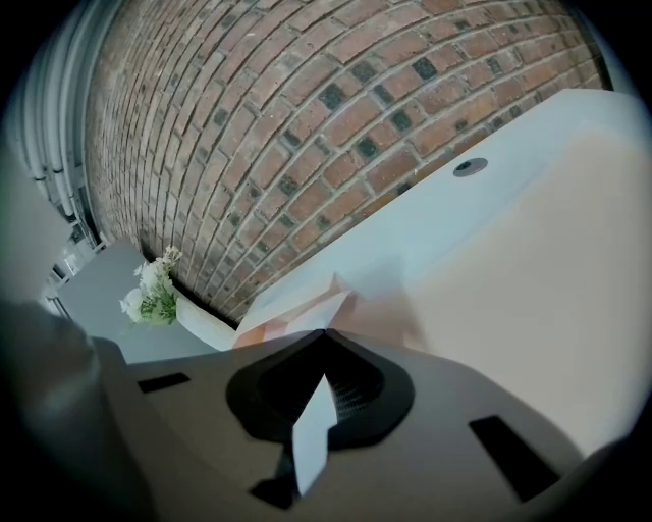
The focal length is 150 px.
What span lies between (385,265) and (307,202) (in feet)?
0.789

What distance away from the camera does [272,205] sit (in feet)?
1.182

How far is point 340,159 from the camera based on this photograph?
28.0 cm

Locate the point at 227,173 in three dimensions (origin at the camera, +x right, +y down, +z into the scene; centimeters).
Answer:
(-24.8, -21.0, 32.1)

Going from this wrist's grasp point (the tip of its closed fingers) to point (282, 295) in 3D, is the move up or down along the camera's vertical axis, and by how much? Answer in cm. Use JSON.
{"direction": "down", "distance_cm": 4.7}

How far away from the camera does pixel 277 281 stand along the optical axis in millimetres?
514

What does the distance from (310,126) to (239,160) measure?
0.181 m

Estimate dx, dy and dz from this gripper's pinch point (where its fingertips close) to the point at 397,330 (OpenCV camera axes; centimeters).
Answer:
(6.7, 0.9, 0.9)

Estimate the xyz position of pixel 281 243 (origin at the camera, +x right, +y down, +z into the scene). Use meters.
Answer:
(-0.127, -0.039, 0.425)

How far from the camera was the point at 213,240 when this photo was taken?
0.459 m

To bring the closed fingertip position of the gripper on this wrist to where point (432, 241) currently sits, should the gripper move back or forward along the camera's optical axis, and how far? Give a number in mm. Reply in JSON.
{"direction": "forward", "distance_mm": 48}

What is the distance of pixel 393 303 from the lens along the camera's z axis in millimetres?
138

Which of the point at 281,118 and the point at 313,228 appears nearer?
the point at 281,118

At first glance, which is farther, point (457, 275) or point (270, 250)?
point (270, 250)

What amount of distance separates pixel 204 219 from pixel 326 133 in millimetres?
443

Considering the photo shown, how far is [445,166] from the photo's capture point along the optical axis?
0.737 ft

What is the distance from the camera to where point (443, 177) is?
0.692ft

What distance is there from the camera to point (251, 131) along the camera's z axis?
0.258m

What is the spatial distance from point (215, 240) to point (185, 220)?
5.60 inches

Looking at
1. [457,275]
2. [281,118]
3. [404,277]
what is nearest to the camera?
[457,275]

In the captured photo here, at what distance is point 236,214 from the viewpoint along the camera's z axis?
38.8 cm

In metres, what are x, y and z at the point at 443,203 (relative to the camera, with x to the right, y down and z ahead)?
(0.162, -0.074, 0.177)

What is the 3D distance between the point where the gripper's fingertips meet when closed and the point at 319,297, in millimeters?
39

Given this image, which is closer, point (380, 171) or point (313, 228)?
point (380, 171)

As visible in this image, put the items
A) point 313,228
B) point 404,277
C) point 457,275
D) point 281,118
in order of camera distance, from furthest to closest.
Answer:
point 313,228
point 281,118
point 404,277
point 457,275

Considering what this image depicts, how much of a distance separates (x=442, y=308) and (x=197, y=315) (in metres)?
0.479

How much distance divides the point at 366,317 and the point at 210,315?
0.418 metres
